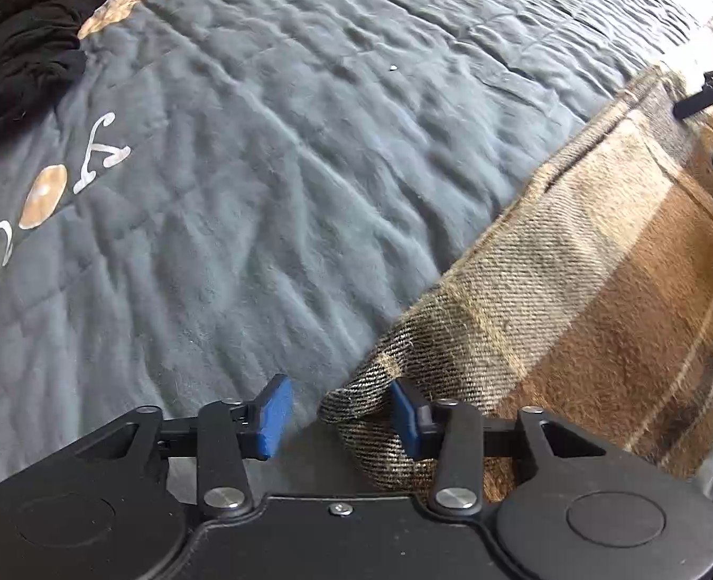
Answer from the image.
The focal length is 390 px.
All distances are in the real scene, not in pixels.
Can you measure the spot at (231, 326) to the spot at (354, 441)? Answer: roughly 9 centimeters
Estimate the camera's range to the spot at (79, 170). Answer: The camera is 24 centimeters from the spot at (79, 170).
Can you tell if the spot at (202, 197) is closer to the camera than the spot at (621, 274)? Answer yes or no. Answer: no
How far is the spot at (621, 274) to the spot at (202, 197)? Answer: I get 25 centimeters.
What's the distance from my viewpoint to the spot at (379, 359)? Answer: The camera is 16 centimeters from the spot at (379, 359).
